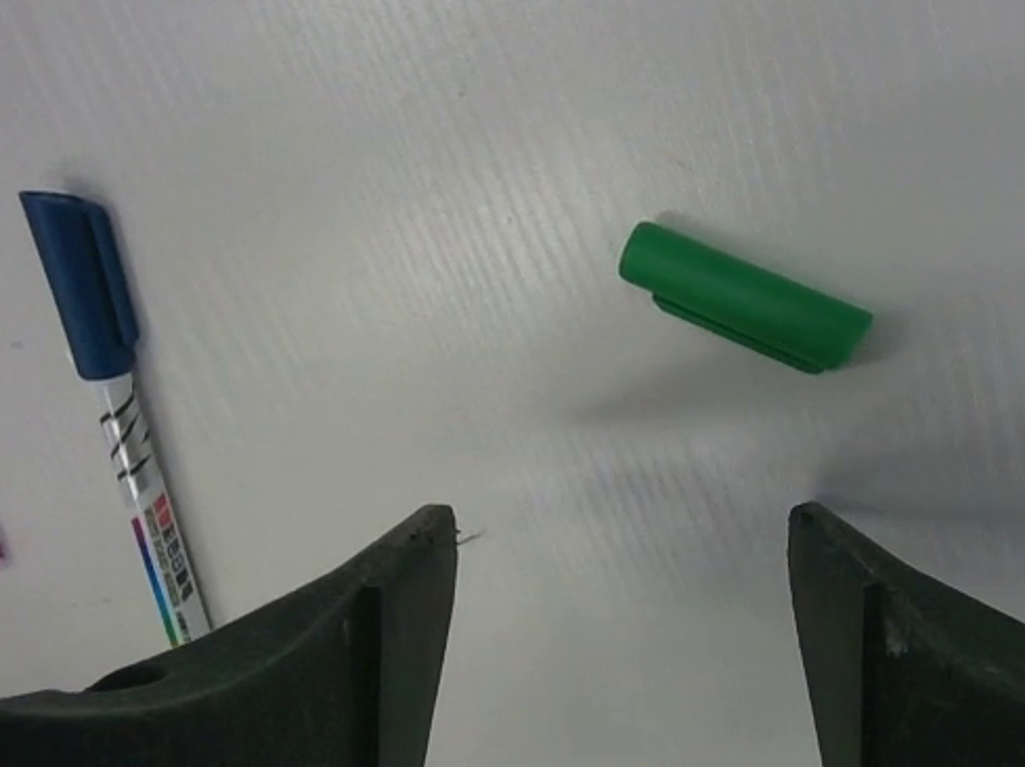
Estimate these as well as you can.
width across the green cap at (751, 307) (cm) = 1.2
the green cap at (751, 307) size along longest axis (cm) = 4.1
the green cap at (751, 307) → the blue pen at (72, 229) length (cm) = 14.7
